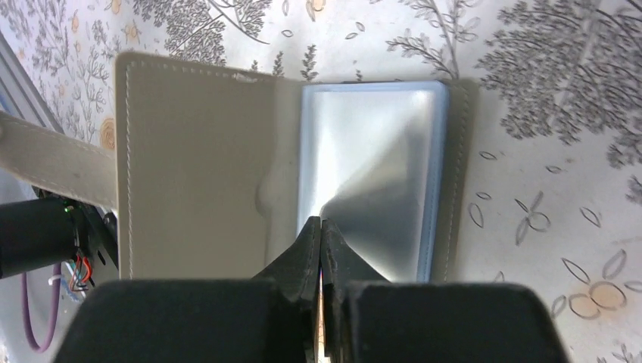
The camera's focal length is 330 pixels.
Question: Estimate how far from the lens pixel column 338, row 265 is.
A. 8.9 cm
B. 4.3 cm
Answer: A.

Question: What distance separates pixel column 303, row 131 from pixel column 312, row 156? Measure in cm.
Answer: 1.2 cm

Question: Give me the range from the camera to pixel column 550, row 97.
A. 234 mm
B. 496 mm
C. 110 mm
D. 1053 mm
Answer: C.

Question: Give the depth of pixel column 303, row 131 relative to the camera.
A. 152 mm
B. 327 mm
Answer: A.

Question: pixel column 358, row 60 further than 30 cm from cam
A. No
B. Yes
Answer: A.

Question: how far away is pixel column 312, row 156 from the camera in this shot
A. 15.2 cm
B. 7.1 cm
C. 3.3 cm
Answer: A.

